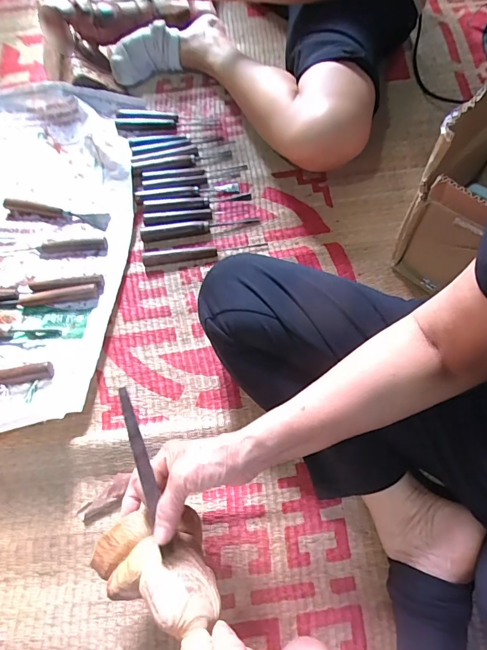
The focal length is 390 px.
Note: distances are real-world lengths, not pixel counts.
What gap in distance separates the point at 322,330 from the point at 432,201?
20.3 centimetres

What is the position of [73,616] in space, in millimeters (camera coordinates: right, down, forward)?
(-185, 317, 422)

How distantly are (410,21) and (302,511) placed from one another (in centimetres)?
84.5

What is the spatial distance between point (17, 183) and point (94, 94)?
20.0cm

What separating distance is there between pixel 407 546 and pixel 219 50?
0.80 metres

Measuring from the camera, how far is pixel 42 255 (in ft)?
1.93

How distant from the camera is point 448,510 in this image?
0.40 meters

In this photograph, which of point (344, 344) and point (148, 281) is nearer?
point (344, 344)

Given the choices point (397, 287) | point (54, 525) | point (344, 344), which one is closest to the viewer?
point (344, 344)

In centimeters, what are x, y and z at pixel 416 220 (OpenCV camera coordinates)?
(21.9, -13.3, 49.3)

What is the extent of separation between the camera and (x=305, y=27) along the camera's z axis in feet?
1.97

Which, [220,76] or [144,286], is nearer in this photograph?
[144,286]

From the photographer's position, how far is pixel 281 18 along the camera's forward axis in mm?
743

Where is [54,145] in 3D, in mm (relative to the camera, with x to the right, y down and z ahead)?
(-325, -308, 668)

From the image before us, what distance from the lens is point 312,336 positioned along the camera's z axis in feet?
1.34

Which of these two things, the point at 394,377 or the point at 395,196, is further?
the point at 395,196

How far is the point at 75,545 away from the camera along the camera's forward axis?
449mm

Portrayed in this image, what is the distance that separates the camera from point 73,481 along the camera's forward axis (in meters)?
0.48

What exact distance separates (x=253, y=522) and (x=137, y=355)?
0.858 feet

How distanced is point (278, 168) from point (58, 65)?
16.74 inches

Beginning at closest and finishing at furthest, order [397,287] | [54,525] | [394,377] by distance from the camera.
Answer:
[394,377] → [54,525] → [397,287]

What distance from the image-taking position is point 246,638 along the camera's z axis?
41.6cm

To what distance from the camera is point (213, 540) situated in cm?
45.4
